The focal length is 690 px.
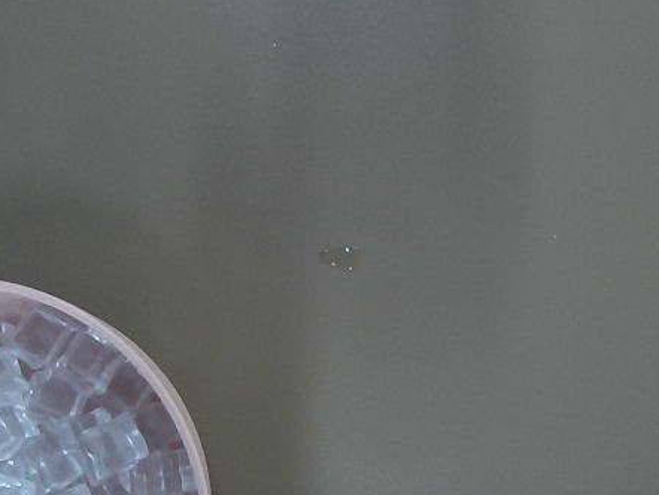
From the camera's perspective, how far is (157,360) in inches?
14.17

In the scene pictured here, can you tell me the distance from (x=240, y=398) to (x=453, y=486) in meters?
0.119

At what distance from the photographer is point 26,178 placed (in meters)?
0.368

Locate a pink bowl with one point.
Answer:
(188, 455)

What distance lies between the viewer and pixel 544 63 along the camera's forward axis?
364 millimetres

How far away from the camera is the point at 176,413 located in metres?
0.263

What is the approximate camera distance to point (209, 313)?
1.182ft

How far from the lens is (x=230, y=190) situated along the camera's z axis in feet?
1.195

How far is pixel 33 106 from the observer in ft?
1.214

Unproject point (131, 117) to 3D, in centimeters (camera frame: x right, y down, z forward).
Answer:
(-10.5, -6.9, 36.8)

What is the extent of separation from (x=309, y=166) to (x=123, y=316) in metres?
0.127

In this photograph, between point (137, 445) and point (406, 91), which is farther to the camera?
point (406, 91)

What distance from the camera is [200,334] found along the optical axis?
36.0 centimetres

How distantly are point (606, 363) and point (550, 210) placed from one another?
8.2 cm

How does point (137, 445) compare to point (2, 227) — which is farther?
point (2, 227)

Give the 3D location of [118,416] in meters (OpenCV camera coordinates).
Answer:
(-0.094, 0.076, 0.302)

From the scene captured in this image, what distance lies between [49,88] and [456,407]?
27.4 centimetres
